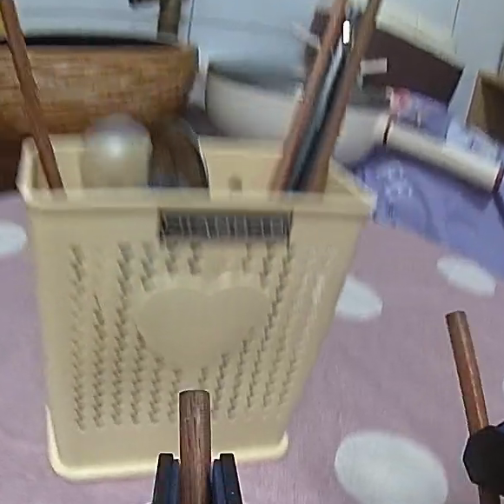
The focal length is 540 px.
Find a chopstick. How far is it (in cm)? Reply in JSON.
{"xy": [11, 27], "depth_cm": 19.9}
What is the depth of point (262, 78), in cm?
67.3
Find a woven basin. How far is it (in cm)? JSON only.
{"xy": [89, 78], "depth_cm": 61.6}
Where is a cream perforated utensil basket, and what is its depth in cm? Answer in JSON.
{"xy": [215, 290], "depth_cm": 21.3}
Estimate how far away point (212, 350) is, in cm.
23.5
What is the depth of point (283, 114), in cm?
65.6
